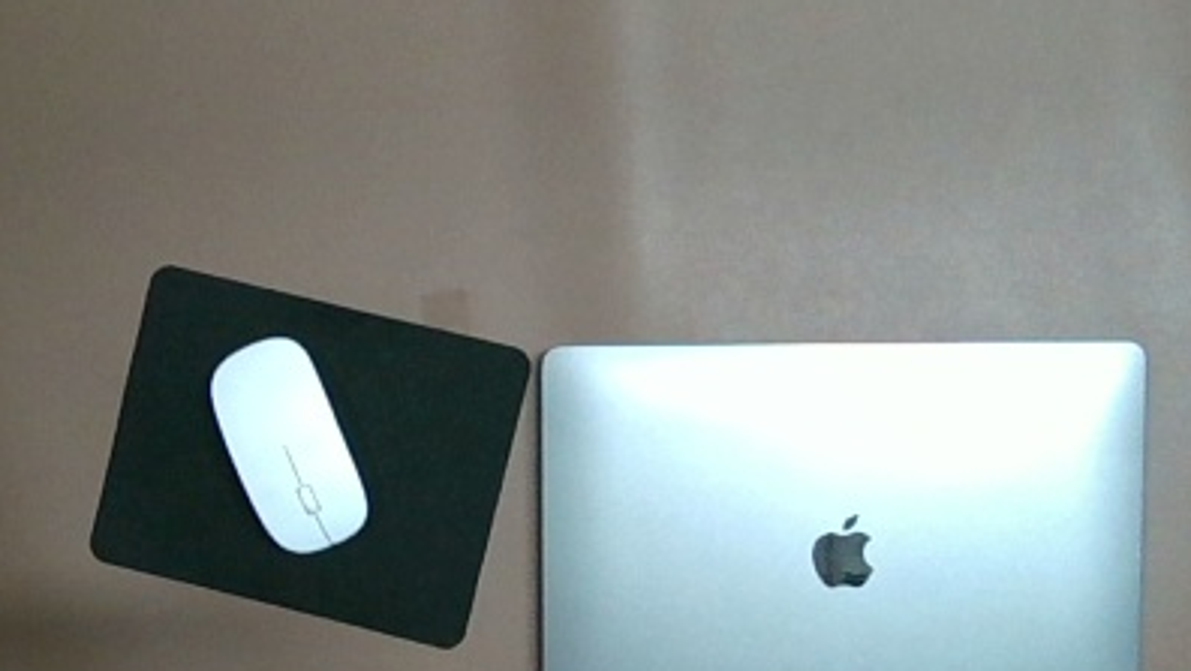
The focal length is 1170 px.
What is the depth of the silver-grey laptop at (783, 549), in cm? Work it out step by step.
True size ≈ 30.2 cm
Endpoints: (542, 549), (1141, 549)
Apparent size = 1141 − 542 = 599 px
Depth = focal length × true size ÷ apparent size = 1170 × 30.2 ÷ 599 = 59.0 cm
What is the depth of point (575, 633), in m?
0.606
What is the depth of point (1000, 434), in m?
0.586
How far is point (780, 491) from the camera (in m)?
0.594
